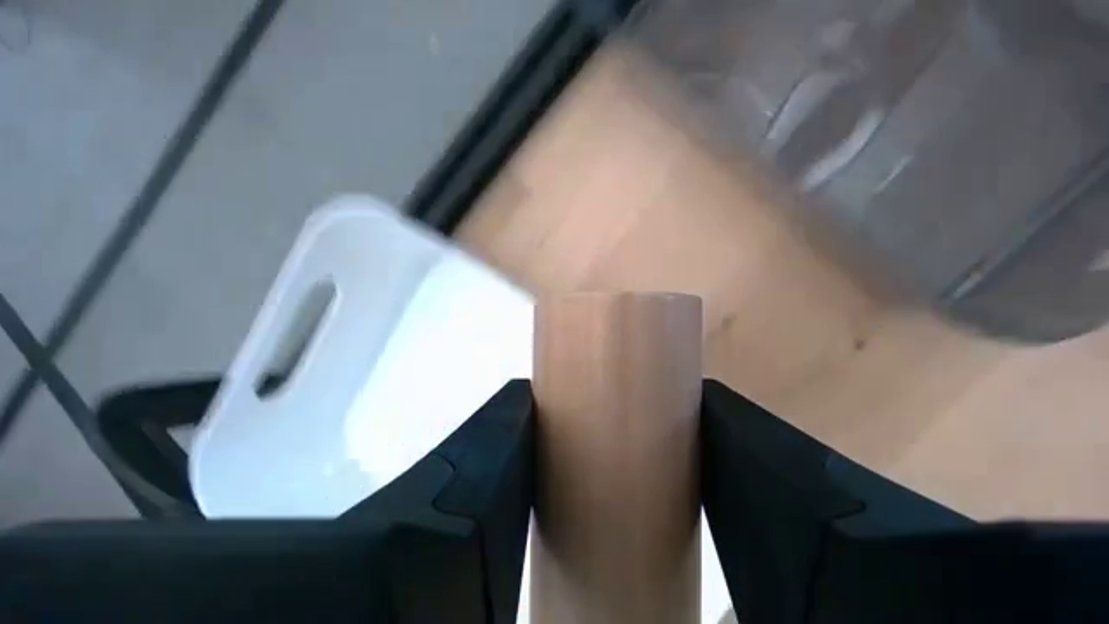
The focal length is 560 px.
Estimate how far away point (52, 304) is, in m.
1.464
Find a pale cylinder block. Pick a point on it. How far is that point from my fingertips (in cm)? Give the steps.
Where the fingertips would meet: pixel (611, 415), depth ≈ 11.0 cm
Pale cylinder block: pixel (617, 441), depth ≈ 8.5 cm
Ahead = object depth - fingertip depth = 8.5 - 11.0 = -2.5 cm
Right of the fingertips ≈ -0.1 cm
Down from the fingertips ≈ 0.0 cm
Total distance = sqrt(ahead^2 + right^2 + down^2) = sqrt((-2.5)^2 + (-0.1)^2 + 0.0^2) = 2.5 cm
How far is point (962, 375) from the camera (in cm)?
21.1
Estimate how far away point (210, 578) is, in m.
0.035
